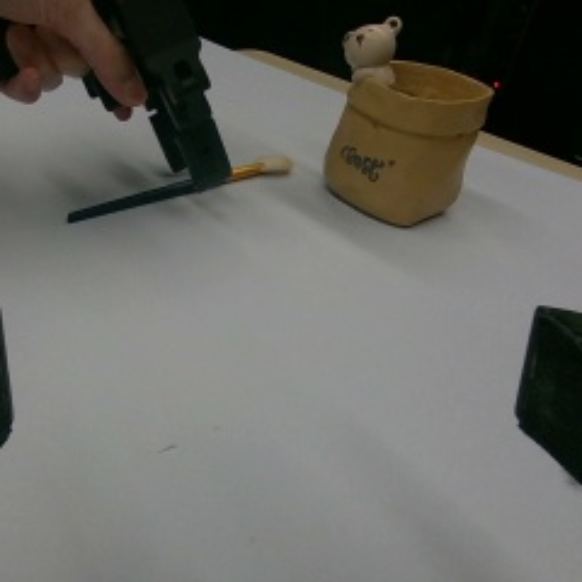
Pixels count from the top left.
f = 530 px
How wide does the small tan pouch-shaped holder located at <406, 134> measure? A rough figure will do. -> Somewhere near 8 cm.
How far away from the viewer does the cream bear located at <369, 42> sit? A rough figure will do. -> The camera is 29 cm from the cream bear located at <369, 42>.
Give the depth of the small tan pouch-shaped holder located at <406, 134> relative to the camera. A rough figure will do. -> 29 cm from the camera.
